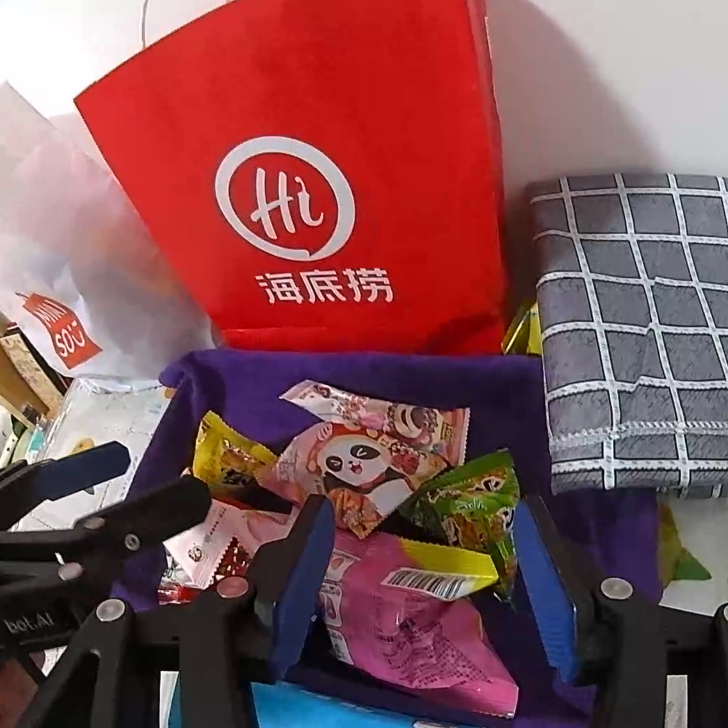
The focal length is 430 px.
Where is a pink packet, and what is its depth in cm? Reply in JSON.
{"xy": [441, 432], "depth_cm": 27.2}
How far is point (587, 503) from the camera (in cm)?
21.5
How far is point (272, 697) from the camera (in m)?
0.15
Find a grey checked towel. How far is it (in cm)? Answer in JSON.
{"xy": [726, 345], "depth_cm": 22.1}
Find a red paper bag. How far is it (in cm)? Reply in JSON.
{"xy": [305, 147], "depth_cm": 17.8}
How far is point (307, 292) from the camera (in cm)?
26.9
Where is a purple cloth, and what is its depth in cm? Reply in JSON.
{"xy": [240, 385], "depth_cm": 32.8}
